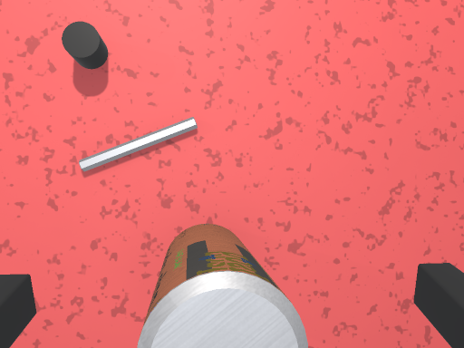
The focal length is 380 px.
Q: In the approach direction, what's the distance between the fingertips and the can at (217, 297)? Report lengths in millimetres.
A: 11 mm.
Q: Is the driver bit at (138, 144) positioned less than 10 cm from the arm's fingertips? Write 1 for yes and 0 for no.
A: 0
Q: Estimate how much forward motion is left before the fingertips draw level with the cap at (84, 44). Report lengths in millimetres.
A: 142 mm.
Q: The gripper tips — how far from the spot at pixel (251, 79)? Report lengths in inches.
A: 7.0 in.
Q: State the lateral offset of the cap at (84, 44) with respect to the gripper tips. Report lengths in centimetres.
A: 7.9 cm left.
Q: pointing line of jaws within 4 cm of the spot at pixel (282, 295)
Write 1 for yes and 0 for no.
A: 1
